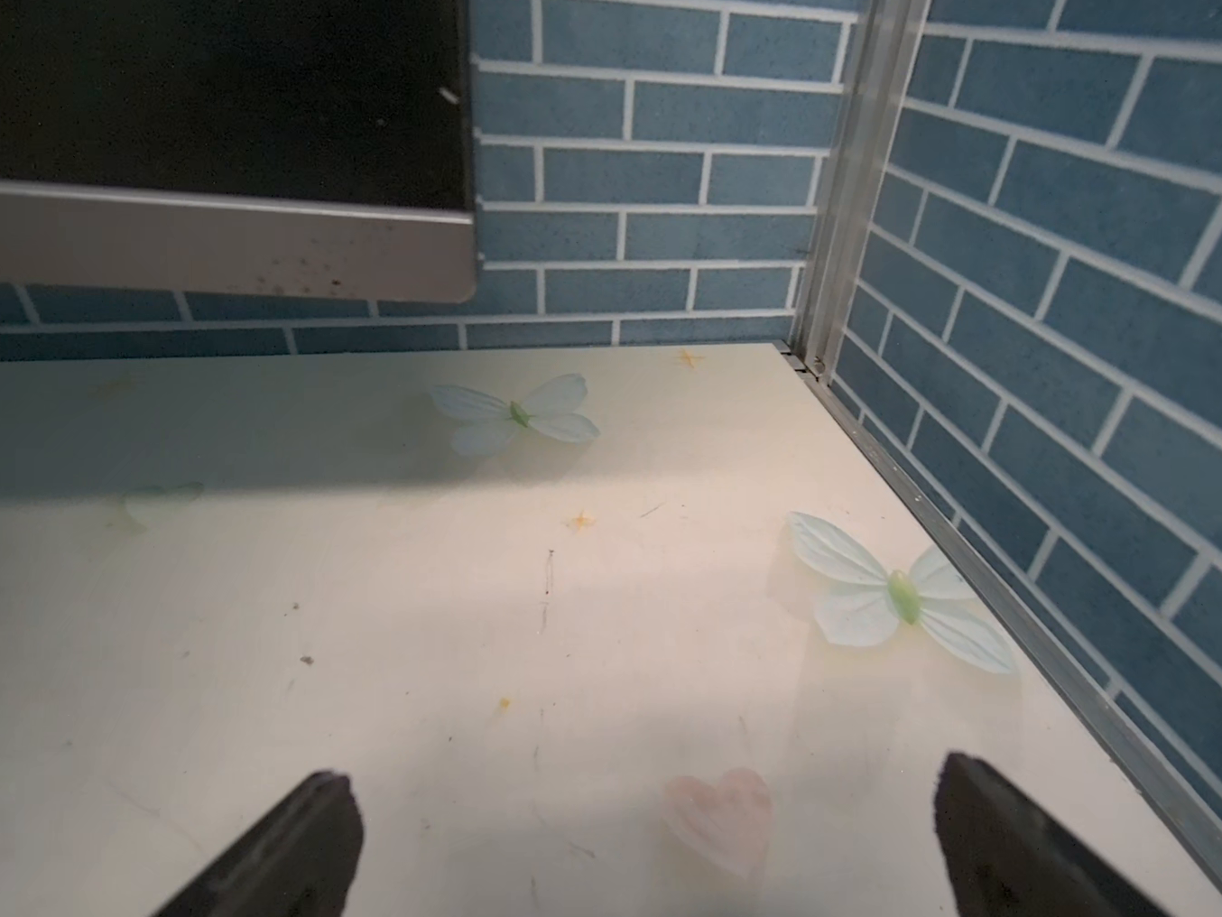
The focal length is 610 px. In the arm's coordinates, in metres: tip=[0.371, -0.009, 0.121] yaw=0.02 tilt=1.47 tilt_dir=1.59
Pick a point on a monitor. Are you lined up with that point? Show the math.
Monitor: pixel (113, 29)
Where the gripper would land if lowered straight down: below the image
Error right in the image ~ -0.092 m
Error up in the image ~ 0.063 m
Image right, in the arm's axes = (cos(yaw), sin(yaw)) = (cos(0.02), sin(0.02)) = (1.000, 0.020)
Image up, in the arm's axes = (-sin(yaw), cos(yaw)) = (-0.020, 1.000)
Move = error right * image right + error up * image up = -0.092 * (1.000, 0.020) + 0.063 * (-0.020, 1.000) = (-0.093, 0.061) m
Target = tip + move = (0.371, -0.009) + (-0.093, 0.061) = (0.278, 0.052) m
Length of the move = sqrt((-0.093)**2 + 0.061**2) = 0.111 m
Lined up (within 0.02 m)? 0.111 >= 0.02, so no
